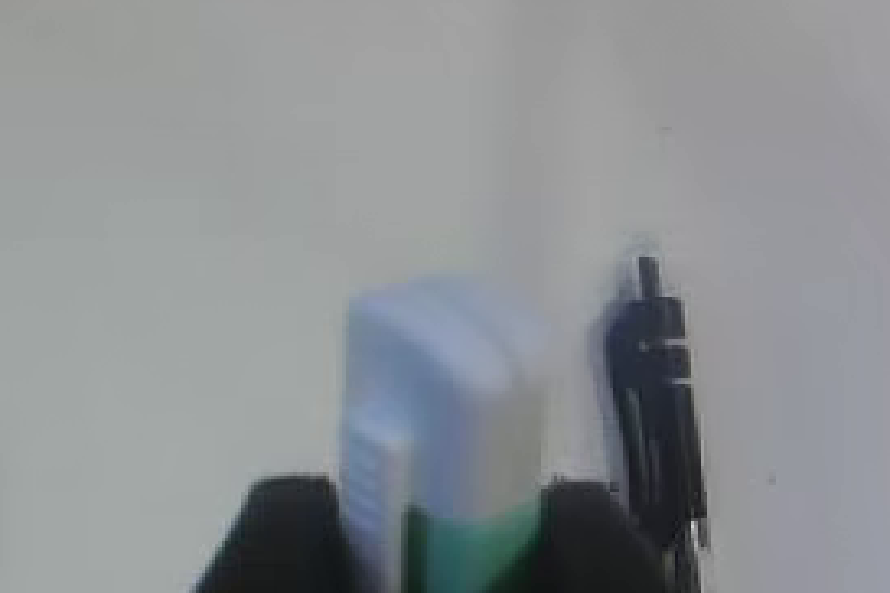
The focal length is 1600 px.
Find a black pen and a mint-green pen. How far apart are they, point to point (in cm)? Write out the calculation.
Black pen: pixel (643, 343), depth ≈ 30.8 cm
Mint-green pen: pixel (448, 360), depth ≈ 9.9 cm
Offset in the image plane ≈ 4.8 cm
Depth offset = 30.8 − 9.9 = 20.9 cm
Distance = √(offset in the image plane² + depth offset²) = √(4.8² + 20.9²) = 21.4 cm
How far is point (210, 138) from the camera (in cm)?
33.3
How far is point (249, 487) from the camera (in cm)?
31.5
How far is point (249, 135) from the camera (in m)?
0.333
